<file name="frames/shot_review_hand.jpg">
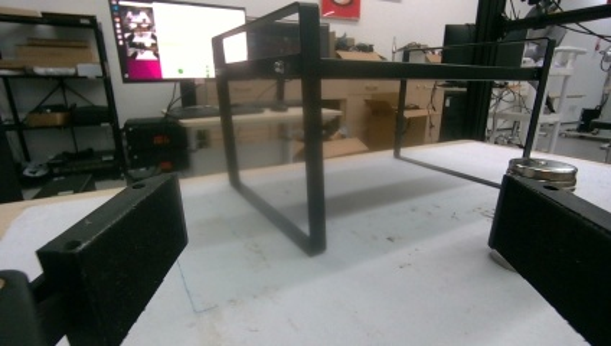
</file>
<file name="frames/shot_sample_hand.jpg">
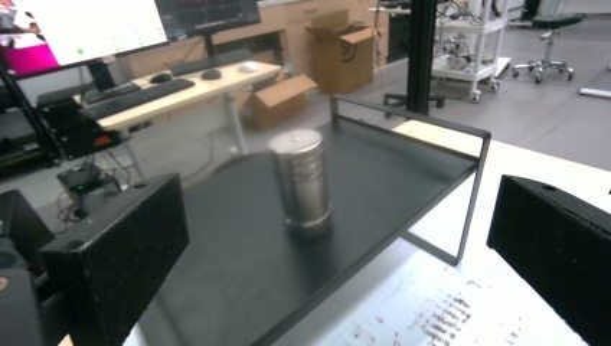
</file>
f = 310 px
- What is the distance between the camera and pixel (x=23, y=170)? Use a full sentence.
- Pixel (x=23, y=170) lies at roughly 2.20 m from the camera.
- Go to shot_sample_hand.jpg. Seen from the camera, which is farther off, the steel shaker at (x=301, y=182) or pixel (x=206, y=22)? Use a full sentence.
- As for the steel shaker at (x=301, y=182) and pixel (x=206, y=22), the farther away is pixel (x=206, y=22).
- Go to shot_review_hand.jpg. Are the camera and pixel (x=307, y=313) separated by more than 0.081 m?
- yes
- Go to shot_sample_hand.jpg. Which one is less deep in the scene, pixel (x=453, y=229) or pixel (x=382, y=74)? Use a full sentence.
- When pixel (x=453, y=229) and pixel (x=382, y=74) are compared by distance to the camera, the closer is pixel (x=453, y=229).
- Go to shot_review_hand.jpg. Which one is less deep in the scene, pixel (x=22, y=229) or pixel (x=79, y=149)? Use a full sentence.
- Measured from the camera, the closer of pixel (x=22, y=229) and pixel (x=79, y=149) is pixel (x=22, y=229).
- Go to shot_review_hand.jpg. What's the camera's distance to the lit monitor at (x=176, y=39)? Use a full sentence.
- From where the picture was taken, the lit monitor at (x=176, y=39) is about 1.48 m away.
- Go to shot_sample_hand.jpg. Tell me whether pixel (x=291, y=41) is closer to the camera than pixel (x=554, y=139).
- no
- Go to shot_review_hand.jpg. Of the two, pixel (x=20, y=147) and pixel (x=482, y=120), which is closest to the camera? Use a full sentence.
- Comparing pixel (x=20, y=147) and pixel (x=482, y=120), the smaller distance from the camera belongs to pixel (x=482, y=120).
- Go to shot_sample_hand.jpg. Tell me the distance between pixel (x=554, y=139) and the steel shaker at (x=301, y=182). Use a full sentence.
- The segment joining pixel (x=554, y=139) and the steel shaker at (x=301, y=182) has a length of 2.22 m.
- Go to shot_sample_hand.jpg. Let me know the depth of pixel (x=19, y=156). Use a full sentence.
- The camera is separated from pixel (x=19, y=156) by 2.14 m.
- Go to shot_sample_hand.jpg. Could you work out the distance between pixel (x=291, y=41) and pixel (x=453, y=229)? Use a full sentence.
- The vector from pixel (x=291, y=41) to pixel (x=453, y=229) has a length of 2.53 m.
